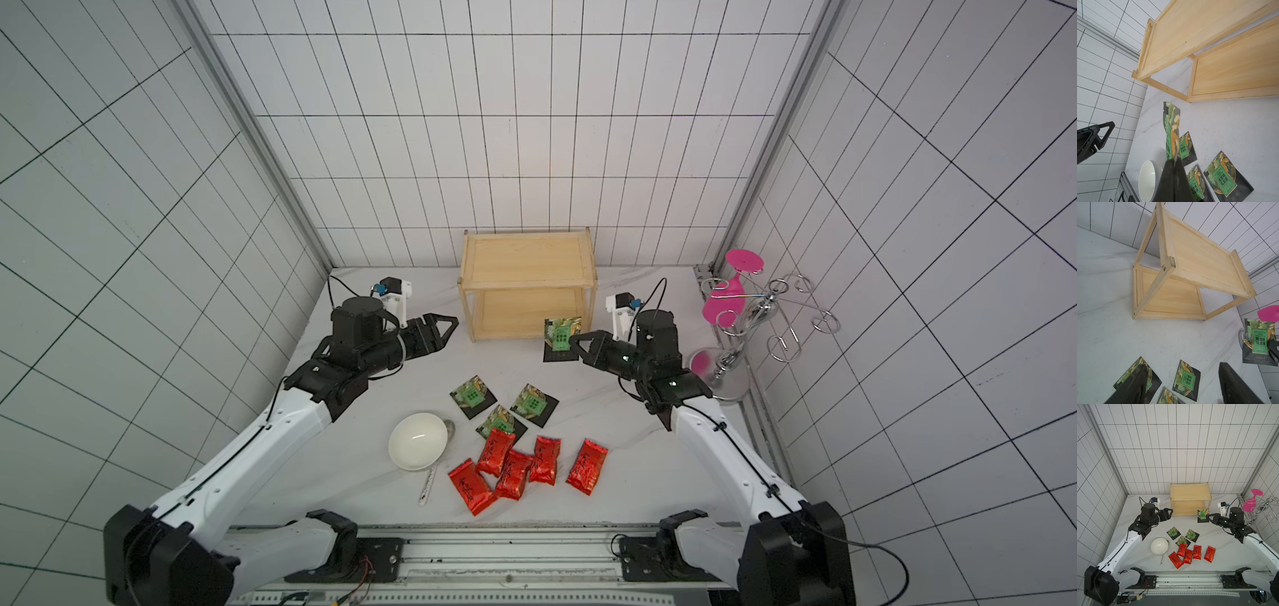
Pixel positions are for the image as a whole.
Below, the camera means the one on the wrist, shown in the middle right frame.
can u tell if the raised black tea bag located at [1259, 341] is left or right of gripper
Right

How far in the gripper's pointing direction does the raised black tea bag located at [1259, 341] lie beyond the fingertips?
Roughly 117 mm

